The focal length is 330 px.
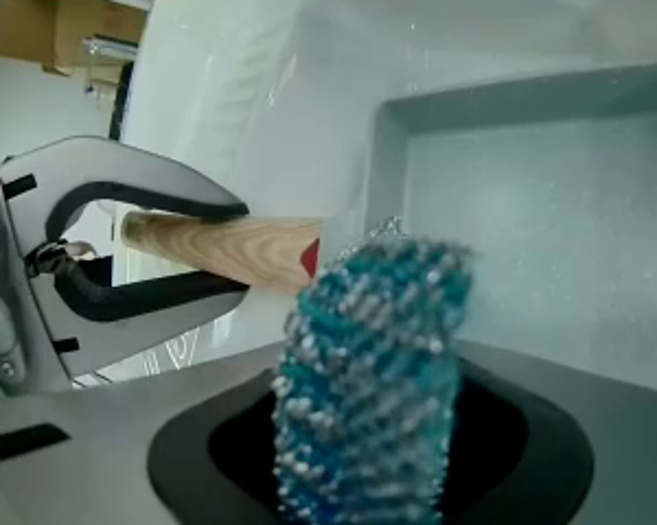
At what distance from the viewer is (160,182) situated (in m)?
0.144

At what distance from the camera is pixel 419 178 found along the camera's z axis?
17.7cm

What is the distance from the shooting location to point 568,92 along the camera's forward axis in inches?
4.28

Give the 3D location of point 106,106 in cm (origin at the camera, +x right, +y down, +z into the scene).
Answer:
(-125.8, -77.8, 155.0)

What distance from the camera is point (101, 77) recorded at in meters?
1.249

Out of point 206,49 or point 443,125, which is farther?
point 206,49

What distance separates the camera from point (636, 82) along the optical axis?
8.7cm

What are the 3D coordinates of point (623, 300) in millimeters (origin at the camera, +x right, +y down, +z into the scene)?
(132, 26, 120)

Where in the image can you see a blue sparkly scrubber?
(371, 388)

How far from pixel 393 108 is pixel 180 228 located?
0.133 metres

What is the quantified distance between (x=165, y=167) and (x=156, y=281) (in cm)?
5.7

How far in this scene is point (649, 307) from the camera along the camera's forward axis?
0.370 feet

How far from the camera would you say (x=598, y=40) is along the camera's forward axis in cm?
10.4

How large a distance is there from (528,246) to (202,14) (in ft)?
1.077

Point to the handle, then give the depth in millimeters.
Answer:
[217,246], 165 millimeters

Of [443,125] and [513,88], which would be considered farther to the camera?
[443,125]

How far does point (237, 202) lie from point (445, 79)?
14.2 cm

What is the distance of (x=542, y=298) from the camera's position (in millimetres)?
144
